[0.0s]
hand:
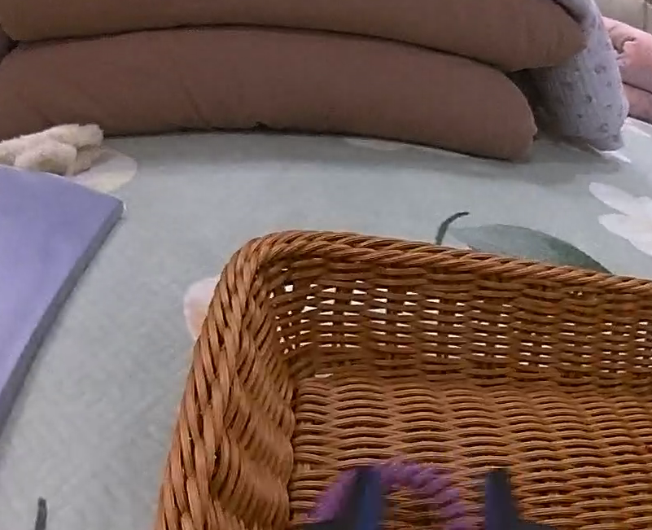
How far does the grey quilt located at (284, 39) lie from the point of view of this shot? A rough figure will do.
0.45m
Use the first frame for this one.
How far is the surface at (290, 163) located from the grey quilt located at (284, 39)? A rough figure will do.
0.13m
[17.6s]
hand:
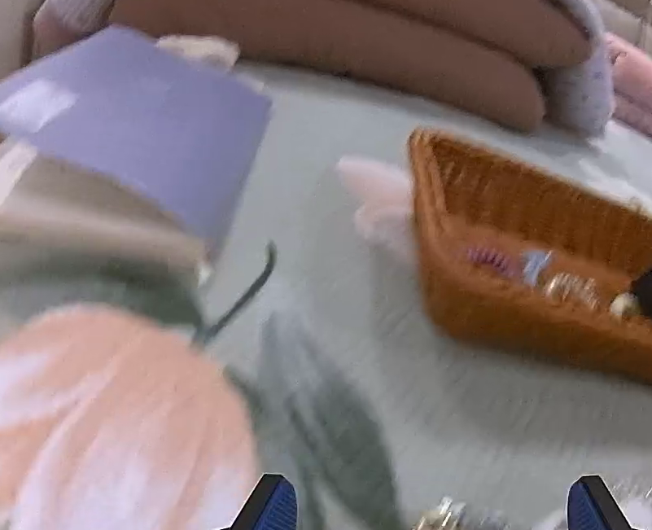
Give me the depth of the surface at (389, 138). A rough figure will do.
0.51m
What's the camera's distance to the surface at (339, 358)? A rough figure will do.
0.25m
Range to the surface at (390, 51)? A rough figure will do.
0.61m
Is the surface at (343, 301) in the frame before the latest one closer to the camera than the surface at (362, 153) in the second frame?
yep
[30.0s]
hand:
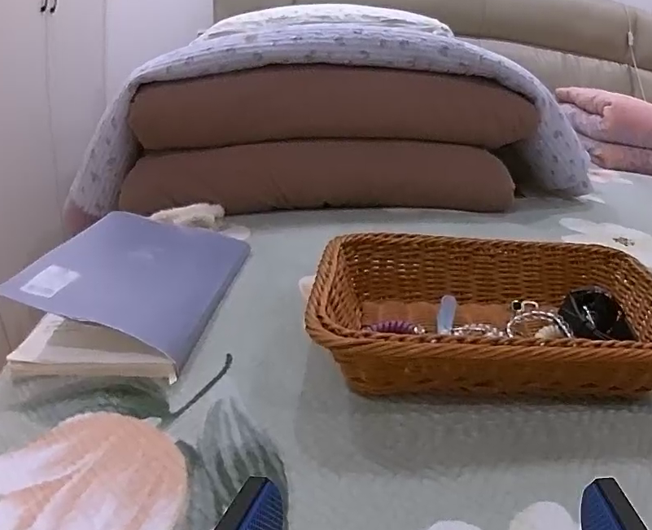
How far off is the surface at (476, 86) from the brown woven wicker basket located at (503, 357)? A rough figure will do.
0.58m
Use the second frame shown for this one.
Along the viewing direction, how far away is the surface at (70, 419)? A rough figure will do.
0.19m
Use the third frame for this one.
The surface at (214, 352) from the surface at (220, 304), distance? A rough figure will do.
0.09m
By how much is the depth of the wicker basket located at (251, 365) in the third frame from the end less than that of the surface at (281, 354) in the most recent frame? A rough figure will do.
0.23m
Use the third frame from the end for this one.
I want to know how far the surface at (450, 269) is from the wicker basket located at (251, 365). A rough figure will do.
0.10m
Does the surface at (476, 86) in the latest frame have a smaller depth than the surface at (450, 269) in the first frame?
nope
